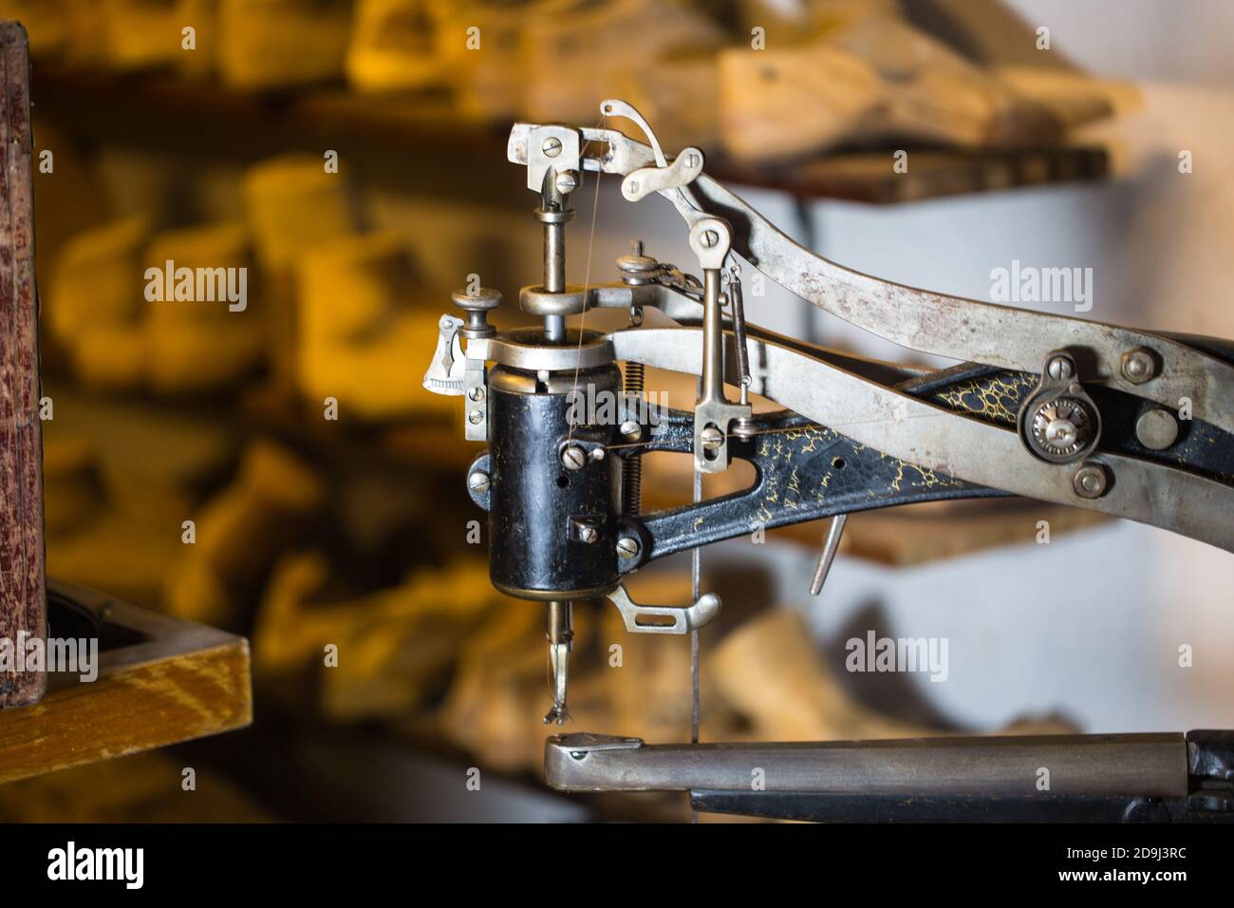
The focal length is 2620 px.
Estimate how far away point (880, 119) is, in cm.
131.3
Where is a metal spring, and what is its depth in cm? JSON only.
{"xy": [632, 459], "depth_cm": 96.9}
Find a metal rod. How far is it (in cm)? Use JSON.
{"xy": [880, 764], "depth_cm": 96.7}
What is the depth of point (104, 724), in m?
0.947
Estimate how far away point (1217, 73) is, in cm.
135.6
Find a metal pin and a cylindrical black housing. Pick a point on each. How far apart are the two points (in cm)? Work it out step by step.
Metal pin: pixel (828, 553), depth ~ 95.4 cm
Cylindrical black housing: pixel (551, 489), depth ~ 93.9 cm
Gap across the image ~ 10.3 cm
Depth gap = 95.4 - 93.9 = 1.5 cm
Straight-line distance = sqrt(gap across the image**2 + depth gap**2) = sqrt(10.3**2 + 1.5**2) = 10.4 cm
